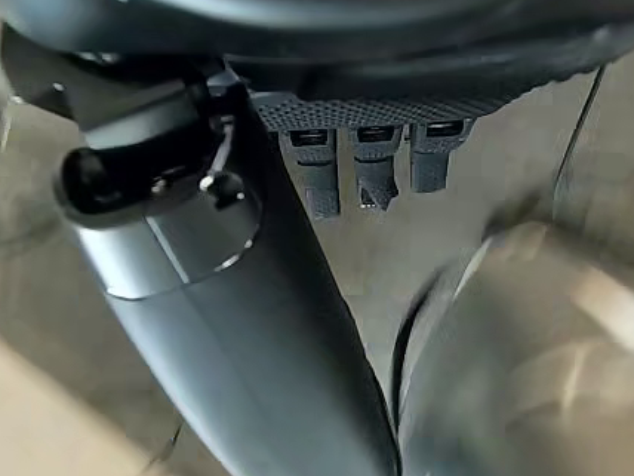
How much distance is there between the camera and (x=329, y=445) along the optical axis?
0.274 feet

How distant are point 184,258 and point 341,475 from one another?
0.058 meters

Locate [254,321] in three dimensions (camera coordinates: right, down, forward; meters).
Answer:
(-0.010, 0.012, 0.067)

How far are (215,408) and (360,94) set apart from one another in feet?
0.182

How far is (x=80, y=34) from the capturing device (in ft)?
0.180

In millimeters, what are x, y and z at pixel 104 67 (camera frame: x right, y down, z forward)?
(-29, -23, 61)

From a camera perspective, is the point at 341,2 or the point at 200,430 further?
the point at 200,430

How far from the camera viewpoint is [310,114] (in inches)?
3.12

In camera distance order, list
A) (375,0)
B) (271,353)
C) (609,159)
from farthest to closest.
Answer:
1. (609,159)
2. (271,353)
3. (375,0)

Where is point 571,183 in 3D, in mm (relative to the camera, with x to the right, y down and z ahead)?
(323, -70, 577)

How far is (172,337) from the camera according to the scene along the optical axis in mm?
65

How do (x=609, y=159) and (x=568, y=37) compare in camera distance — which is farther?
(x=609, y=159)

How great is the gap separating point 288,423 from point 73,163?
0.054 m

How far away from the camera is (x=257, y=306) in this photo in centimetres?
6.6

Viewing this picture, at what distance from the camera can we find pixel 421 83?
2.58 inches

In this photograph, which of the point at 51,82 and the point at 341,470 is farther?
the point at 341,470

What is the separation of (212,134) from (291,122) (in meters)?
0.024

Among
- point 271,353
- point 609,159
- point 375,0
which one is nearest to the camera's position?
point 375,0

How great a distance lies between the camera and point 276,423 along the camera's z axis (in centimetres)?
7.7

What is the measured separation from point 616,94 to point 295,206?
62.2 centimetres

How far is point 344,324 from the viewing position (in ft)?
0.271

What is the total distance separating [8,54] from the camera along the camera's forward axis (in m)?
0.061
